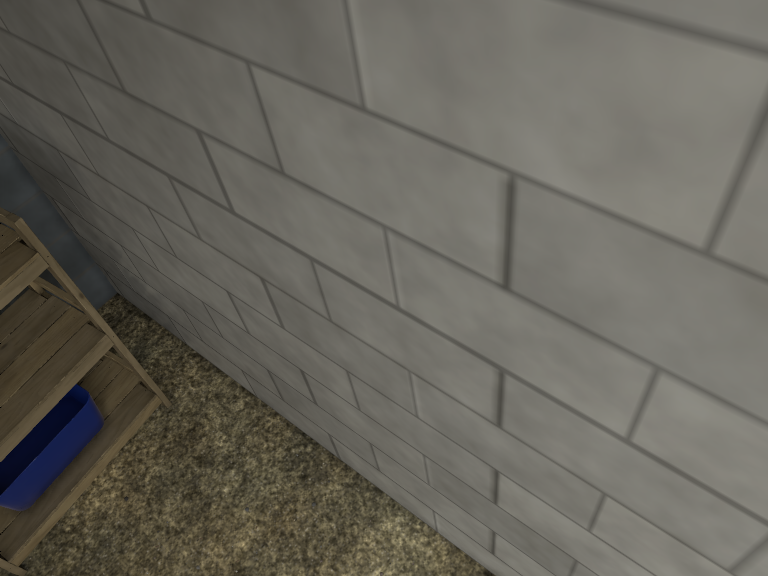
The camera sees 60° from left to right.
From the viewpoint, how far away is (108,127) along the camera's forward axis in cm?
138.3

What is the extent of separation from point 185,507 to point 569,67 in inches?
80.10

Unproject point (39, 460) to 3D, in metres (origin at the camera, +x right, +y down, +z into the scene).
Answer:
(-1.072, 0.537, 2.051)

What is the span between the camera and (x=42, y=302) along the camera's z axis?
6.957 ft

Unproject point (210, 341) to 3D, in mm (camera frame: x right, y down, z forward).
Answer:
(-589, 182, 2236)

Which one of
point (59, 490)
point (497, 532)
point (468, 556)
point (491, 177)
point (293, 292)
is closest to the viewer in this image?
point (491, 177)

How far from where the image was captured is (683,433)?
2.626 ft

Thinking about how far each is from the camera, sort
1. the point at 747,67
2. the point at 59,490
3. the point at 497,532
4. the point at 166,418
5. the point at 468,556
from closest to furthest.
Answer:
the point at 747,67 → the point at 497,532 → the point at 468,556 → the point at 59,490 → the point at 166,418

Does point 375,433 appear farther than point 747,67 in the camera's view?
Yes

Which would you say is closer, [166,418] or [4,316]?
[4,316]

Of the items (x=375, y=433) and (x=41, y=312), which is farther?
(x=41, y=312)

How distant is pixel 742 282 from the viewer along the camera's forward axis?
580mm

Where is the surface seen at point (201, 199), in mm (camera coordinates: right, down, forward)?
(-366, -178, 1322)

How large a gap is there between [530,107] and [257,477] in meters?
1.882

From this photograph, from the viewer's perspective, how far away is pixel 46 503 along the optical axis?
6.961 ft

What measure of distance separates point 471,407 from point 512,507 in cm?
36.8

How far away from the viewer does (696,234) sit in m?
0.576

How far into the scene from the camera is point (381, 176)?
83.6cm

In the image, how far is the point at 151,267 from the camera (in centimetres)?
203.4

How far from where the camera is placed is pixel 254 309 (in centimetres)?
162.5

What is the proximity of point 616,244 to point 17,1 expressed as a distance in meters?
1.178

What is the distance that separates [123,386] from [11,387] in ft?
1.497

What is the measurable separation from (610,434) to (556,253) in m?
0.338
